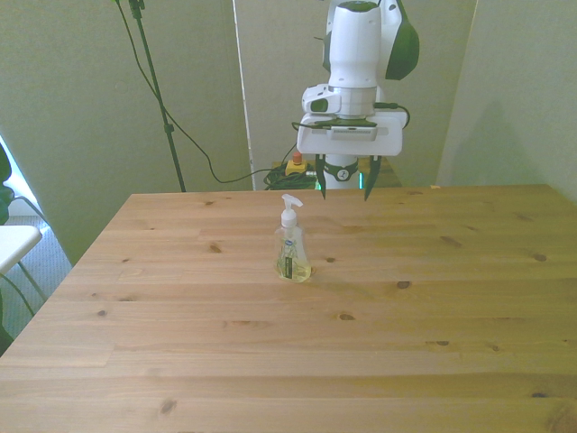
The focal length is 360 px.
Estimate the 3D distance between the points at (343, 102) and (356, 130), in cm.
6.5
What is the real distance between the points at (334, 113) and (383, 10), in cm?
28.0
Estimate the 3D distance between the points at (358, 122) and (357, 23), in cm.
15.7
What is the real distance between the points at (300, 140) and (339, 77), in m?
0.13
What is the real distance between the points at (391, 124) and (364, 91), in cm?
8.3
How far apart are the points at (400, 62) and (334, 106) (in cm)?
15.6
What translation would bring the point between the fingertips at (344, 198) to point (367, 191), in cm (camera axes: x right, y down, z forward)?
4.2, -1.1, -2.3
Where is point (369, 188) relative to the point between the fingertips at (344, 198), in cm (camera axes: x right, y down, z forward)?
4.4, -1.7, -2.6
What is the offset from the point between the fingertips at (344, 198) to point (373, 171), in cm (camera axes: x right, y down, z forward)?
4.9, -4.9, -4.3
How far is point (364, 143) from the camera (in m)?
0.66
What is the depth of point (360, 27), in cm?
55.9
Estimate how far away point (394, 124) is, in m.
0.64
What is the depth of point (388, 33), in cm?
64.2
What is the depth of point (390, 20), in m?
0.70
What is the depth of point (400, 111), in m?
0.65
